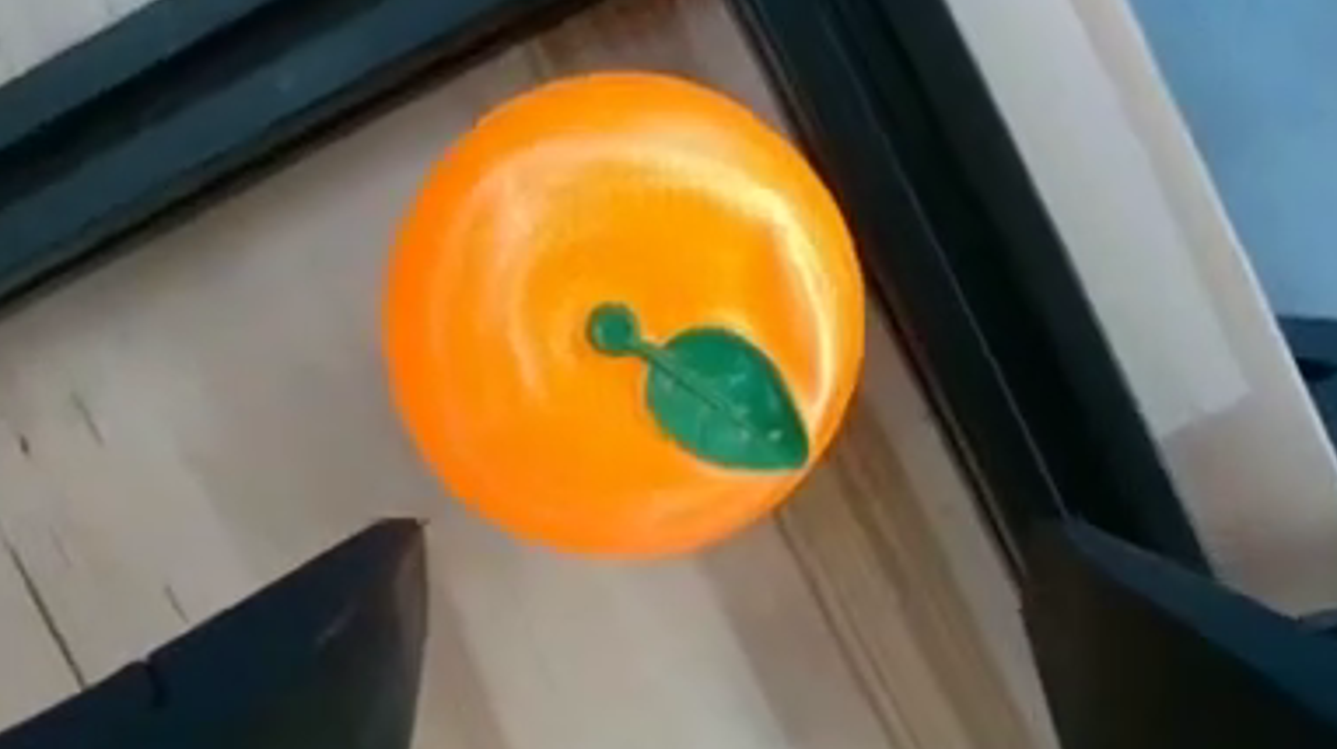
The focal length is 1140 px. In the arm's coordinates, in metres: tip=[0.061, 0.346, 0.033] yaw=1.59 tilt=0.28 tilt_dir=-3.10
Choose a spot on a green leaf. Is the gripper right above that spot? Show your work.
Green leaf: at (628, 316)
Going straight down, the gripper lands at: (751, 570)
Gap right in the picture ~ -0.013 m
Gap up in the picture ~ 0.025 m
Picture right, in the arm's axes = (cos(yaw), sin(yaw)) = (cos(1.59), sin(1.59)) = (-0.019, 1.000)
Picture up, in the arm's axes = (-sin(yaw), cos(yaw)) = (-1.000, -0.019)
Move = gap right * picture right + gap up * picture up = -0.013 * (-0.019, 1.000) + 0.025 * (-1.000, -0.019) = (-0.025, -0.013) m
Target = tip + move = (0.061, 0.346) + (-0.025, -0.013) = (0.036, 0.333) m
Length of the move = sqrt((-0.025)**2 + (-0.013)**2) = 0.028 m
Lined up (within 0.02 m)? 0.028 >= 0.02, so no
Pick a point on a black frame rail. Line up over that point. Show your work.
Black frame rail: at (883, 61)
Going straight down, the gripper lands at: (751, 570)
Gap right in the picture ~ 0.016 m
Gap up in the picture ~ 0.054 m
Picture right, in the arm's axes = (cos(yaw), sin(yaw)) = (cos(1.59), sin(1.59)) = (-0.019, 1.000)
Picture up, in the arm's axes = (-sin(yaw), cos(yaw)) = (-1.000, -0.019)
Move = gap right * picture right + gap up * picture up = 0.016 * (-0.019, 1.000) + 0.054 * (-1.000, -0.019) = (-0.054, 0.015) m
Target = tip + move = (0.061, 0.346) + (-0.054, 0.015) = (0.007, 0.361) m
Length of the move = sqrt((-0.054)**2 + 0.015**2) = 0.056 m
Lined up already (within 0.02 m)? 0.056 >= 0.02, so no
